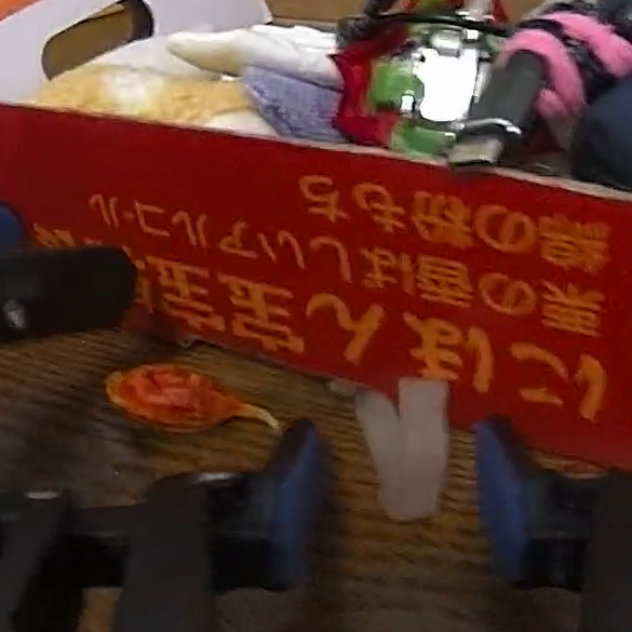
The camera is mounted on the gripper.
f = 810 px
Seen from the wrist camera, is moving the red cardboard box at (507, 291) toward the small white clip a move to the right or to the left?
(a) left
(b) right
(a) left

Measured from the small white clip, is the red cardboard box at (507, 291) up or down in the camera frame?
(a) down
(b) up
(b) up

what's the camera-frame offset from the orange wrapper at (172, 395) to the small white clip at (406, 453) (left/right, up/down, forward/back)?
(a) 0.055 meters to the left, then 0.009 meters down, then 0.013 meters back
(b) 0.055 meters to the right, then 0.009 meters down, then 0.013 meters back
(b) 0.055 meters to the right, then 0.009 meters down, then 0.013 meters back

Does the small white clip have a width above 0.03 meters?
(a) Yes
(b) No
(b) No

